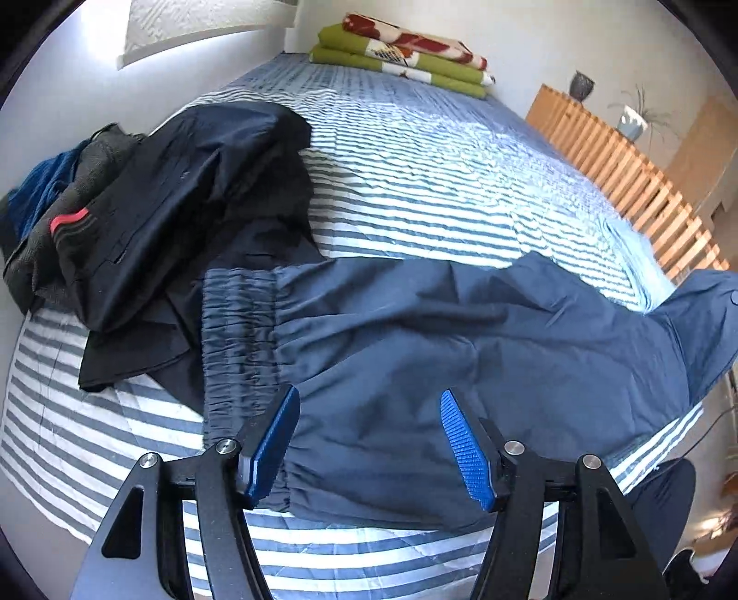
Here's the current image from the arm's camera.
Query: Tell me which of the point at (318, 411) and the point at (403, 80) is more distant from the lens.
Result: the point at (403, 80)
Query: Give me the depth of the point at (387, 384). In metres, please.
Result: 0.197 metres
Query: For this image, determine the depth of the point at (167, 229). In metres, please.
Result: 0.183 metres
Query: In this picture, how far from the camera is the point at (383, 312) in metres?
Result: 0.215 metres
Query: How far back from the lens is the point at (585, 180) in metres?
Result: 0.805 metres
